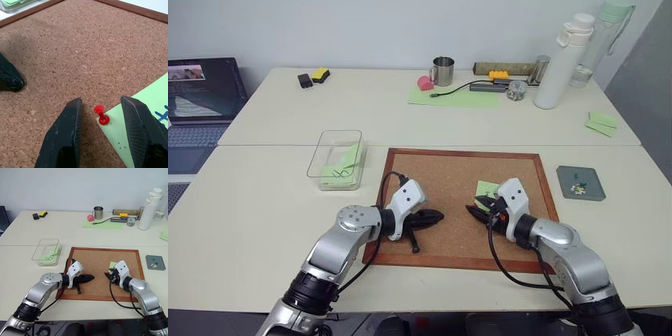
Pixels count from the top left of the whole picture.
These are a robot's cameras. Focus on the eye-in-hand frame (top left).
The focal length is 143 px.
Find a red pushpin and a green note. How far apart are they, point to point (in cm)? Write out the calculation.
Red pushpin: pixel (100, 115), depth: about 9.6 cm
Green note: pixel (162, 112), depth: about 9.9 cm
Difference in the image plane: about 4.4 cm
Depth difference = 9.9 - 9.6 = 0.3 cm
Distance = sqrt(difference in the image plane^2 + depth difference^2) = sqrt(4.4^2 + 0.3^2) = 4.4 cm
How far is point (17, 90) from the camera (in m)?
0.12
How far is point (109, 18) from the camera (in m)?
0.19
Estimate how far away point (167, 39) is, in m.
0.15
